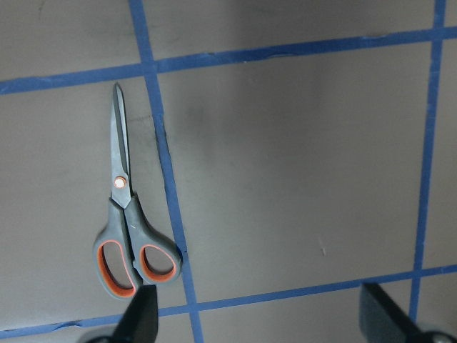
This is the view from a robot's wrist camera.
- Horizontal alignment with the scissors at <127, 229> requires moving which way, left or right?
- left
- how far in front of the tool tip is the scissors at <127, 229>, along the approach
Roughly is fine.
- about 15 cm
